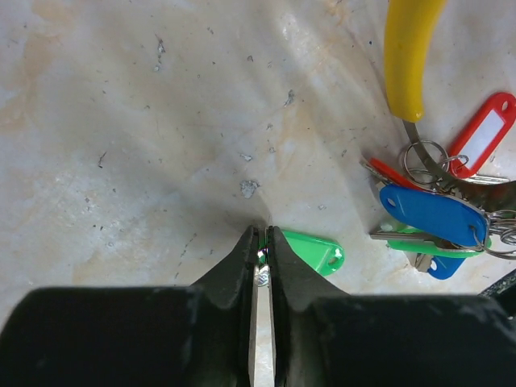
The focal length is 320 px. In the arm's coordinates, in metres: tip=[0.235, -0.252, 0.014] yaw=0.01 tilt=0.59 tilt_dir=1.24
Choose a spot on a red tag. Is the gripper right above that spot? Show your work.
Red tag: pixel (477, 141)
Going straight down, the gripper lands at: (262, 230)
Offset right in the picture: about 0.114 m
Offset up in the picture: about 0.040 m
Picture right, in the arm's axes = (cos(yaw), sin(yaw)) = (cos(0.01), sin(0.01)) = (1.000, 0.010)
Picture up, in the arm's axes = (-sin(yaw), cos(yaw)) = (-0.010, 1.000)
Move = offset right * picture right + offset up * picture up = 0.114 * (1.000, 0.010) + 0.040 * (-0.010, 1.000) = (0.114, 0.041) m
Goal = tip + move = (0.235, -0.252) + (0.114, 0.041) = (0.349, -0.211) m
Distance to move = sqrt(0.114^2 + 0.041^2) = 0.121 m
Lined up (within 0.02 m)? 0.121 >= 0.02, so no
